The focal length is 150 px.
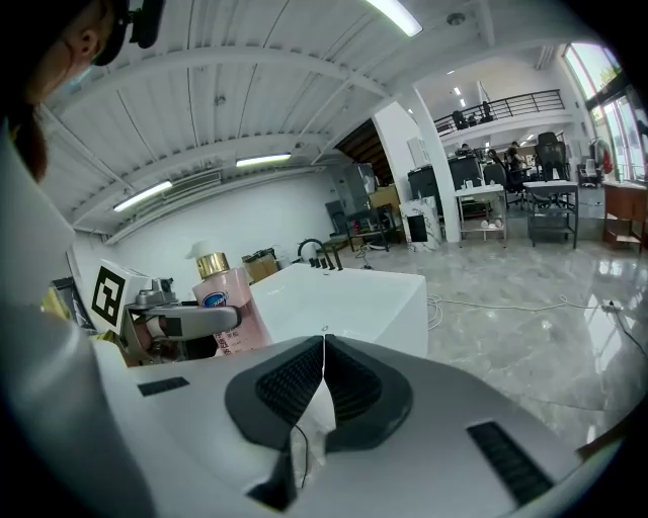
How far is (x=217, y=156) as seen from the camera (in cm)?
224.4

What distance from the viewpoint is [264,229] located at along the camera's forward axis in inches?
152.82

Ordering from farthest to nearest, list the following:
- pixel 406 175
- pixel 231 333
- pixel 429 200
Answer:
1. pixel 406 175
2. pixel 429 200
3. pixel 231 333

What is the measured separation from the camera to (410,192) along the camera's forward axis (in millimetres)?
2819

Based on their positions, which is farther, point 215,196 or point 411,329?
point 215,196

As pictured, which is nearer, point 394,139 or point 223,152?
point 223,152

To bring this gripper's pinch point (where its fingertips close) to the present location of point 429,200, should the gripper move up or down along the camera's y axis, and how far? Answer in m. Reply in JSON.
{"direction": "up", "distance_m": 0.911}

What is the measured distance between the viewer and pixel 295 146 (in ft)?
8.345

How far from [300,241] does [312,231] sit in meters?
0.521

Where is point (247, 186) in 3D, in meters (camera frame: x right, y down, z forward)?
(-2.038, -1.932, 3.580)

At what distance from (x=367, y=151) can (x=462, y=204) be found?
9.386 ft

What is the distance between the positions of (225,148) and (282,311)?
107.96 inches

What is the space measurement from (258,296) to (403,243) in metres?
2.714

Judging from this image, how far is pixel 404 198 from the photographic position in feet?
8.870

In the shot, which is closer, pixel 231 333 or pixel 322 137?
pixel 231 333

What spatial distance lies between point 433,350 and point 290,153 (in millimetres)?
3783

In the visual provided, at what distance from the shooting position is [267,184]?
3867 mm

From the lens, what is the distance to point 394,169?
2575 mm

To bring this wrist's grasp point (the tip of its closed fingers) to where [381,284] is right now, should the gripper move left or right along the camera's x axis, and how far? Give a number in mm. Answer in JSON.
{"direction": "right", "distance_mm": 310}

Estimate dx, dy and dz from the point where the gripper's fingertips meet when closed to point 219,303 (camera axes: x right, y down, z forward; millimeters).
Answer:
(-107, -6, 37)

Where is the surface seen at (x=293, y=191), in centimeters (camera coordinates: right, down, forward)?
(-93.4, -201.3, 426.8)

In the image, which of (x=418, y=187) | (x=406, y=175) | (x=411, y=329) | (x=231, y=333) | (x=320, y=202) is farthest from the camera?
(x=320, y=202)

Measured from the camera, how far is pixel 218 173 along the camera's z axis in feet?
8.416

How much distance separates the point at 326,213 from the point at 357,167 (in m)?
1.931

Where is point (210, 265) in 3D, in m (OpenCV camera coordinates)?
(-0.131, 0.007, 0.151)

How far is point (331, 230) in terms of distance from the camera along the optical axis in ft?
16.478

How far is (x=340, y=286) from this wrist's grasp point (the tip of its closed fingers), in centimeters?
100.1
